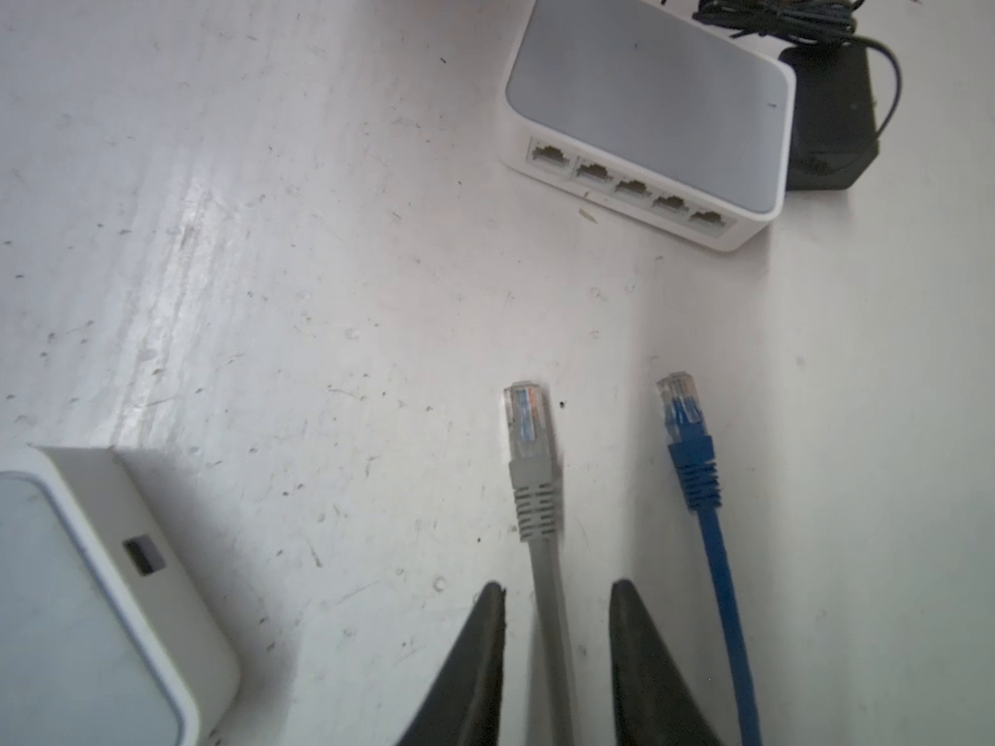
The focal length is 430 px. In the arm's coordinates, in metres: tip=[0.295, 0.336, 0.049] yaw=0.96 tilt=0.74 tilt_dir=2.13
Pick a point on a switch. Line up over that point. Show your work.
Switch: at (645, 104)
Where the gripper would land: (510, 560)
Gap right in the picture ≈ 0.037 m
Gap up in the picture ≈ 0.138 m
Picture right, in the arm's axes = (cos(yaw), sin(yaw)) = (cos(0.96), sin(0.96)) = (0.574, 0.819)
Picture up, in the arm's axes = (-sin(yaw), cos(yaw)) = (-0.819, 0.574)
Move = gap right × picture right + gap up × picture up = 0.037 × (0.574, 0.819) + 0.138 × (-0.819, 0.574) = (-0.092, 0.110) m
New position = tip + move = (0.295, 0.336) + (-0.092, 0.110) = (0.203, 0.446) m
Length of the move = √((-0.092)² + 0.110²) = 0.143 m
Lined up already (within 0.02 m)? 0.143 ≥ 0.02, so no
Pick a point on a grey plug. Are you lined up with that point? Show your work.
Grey plug: at (529, 436)
Where the gripper would land: (510, 560)
Gap right in the picture ≈ 0.005 m
Gap up in the picture ≈ 0.034 m
Picture right, in the arm's axes = (cos(yaw), sin(yaw)) = (cos(0.96), sin(0.96)) = (0.574, 0.819)
Picture up, in the arm's axes = (-sin(yaw), cos(yaw)) = (-0.819, 0.574)
Move = gap right × picture right + gap up × picture up = 0.005 × (0.574, 0.819) + 0.034 × (-0.819, 0.574) = (-0.025, 0.024) m
New position = tip + move = (0.295, 0.336) + (-0.025, 0.024) = (0.270, 0.360) m
Length of the move = √((-0.025)² + 0.024²) = 0.035 m
Lined up (within 0.02 m)? 0.035 ≥ 0.02, so no
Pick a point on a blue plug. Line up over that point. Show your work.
Blue plug: at (683, 410)
Where the gripper would land: (510, 560)
Gap right in the picture ≈ 0.060 m
Gap up in the picture ≈ 0.043 m
Picture right, in the arm's axes = (cos(yaw), sin(yaw)) = (cos(0.96), sin(0.96)) = (0.574, 0.819)
Picture up, in the arm's axes = (-sin(yaw), cos(yaw)) = (-0.819, 0.574)
Move = gap right × picture right + gap up × picture up = 0.060 × (0.574, 0.819) + 0.043 × (-0.819, 0.574) = (-0.001, 0.074) m
New position = tip + move = (0.295, 0.336) + (-0.001, 0.074) = (0.294, 0.410) m
Length of the move = √((-0.001)² + 0.074²) = 0.074 m
Lined up already (within 0.02 m)? 0.074 ≥ 0.02, so no
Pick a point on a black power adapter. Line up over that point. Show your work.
Black power adapter: at (828, 124)
Where the gripper would land: (510, 560)
Gap right in the picture ≈ 0.119 m
Gap up in the picture ≈ 0.149 m
Picture right, in the arm's axes = (cos(yaw), sin(yaw)) = (cos(0.96), sin(0.96)) = (0.574, 0.819)
Picture up, in the arm's axes = (-sin(yaw), cos(yaw)) = (-0.819, 0.574)
Move = gap right × picture right + gap up × picture up = 0.119 × (0.574, 0.819) + 0.149 × (-0.819, 0.574) = (-0.054, 0.183) m
New position = tip + move = (0.295, 0.336) + (-0.054, 0.183) = (0.241, 0.519) m
Length of the move = √((-0.054)² + 0.183²) = 0.191 m
Lined up already (within 0.02 m)? 0.191 ≥ 0.02, so no
